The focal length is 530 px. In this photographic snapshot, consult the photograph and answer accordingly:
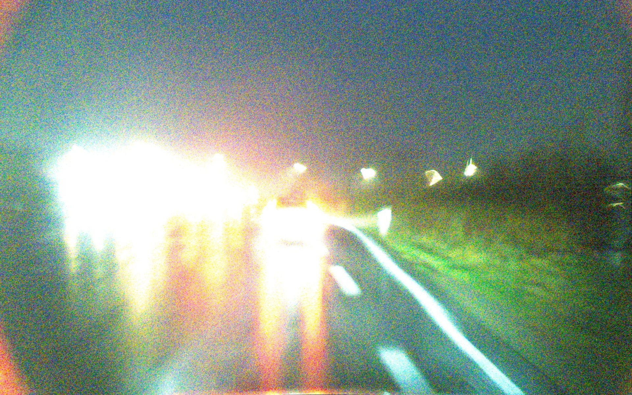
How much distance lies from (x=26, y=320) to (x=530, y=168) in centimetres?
1307

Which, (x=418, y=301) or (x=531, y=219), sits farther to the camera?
(x=531, y=219)

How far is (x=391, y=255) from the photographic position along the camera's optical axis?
12.9 metres

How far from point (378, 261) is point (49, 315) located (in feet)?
24.7

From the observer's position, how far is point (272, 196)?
15.7 m

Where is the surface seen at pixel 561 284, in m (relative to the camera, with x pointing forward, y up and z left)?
(9.87, -1.59, -4.45)

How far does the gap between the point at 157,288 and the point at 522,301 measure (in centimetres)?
569

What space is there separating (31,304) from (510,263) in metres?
9.71

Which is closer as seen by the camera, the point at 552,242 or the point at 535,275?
the point at 535,275

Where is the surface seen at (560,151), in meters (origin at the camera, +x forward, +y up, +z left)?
(14.49, 1.11, -6.53)

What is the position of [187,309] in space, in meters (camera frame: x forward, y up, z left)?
(7.00, -1.45, 1.76)

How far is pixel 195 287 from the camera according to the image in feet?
28.6

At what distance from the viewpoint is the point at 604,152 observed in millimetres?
14179

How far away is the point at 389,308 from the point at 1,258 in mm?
9009

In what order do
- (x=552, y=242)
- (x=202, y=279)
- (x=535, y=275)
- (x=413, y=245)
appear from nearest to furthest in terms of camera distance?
(x=202, y=279) → (x=535, y=275) → (x=552, y=242) → (x=413, y=245)

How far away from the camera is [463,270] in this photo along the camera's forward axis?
1089 cm

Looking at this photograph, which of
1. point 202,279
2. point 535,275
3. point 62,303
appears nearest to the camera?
point 62,303

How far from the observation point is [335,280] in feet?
30.9

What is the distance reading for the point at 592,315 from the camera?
7390 mm

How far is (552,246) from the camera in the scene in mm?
14352

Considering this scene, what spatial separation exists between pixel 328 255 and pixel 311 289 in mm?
2637

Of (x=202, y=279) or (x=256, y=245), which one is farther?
(x=256, y=245)

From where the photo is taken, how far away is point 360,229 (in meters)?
22.8
